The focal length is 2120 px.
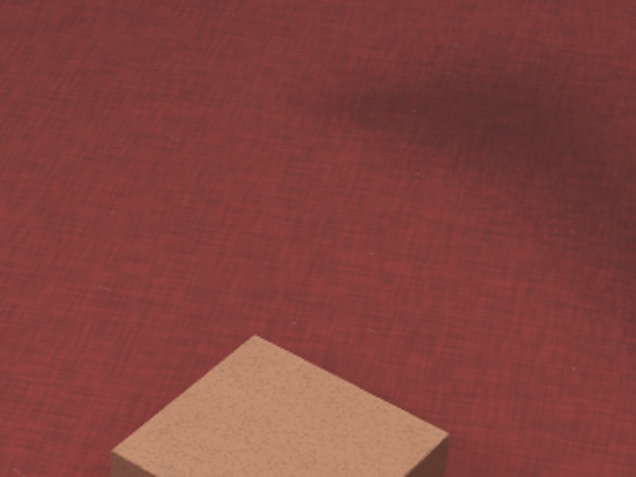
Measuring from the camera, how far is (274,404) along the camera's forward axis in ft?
4.10

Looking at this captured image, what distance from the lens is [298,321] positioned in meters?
1.38

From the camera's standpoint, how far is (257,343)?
1.29 metres

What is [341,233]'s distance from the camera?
57.52 inches

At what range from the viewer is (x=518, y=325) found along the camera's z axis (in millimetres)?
1390

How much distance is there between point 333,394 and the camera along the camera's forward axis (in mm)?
1259

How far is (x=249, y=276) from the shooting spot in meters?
1.42
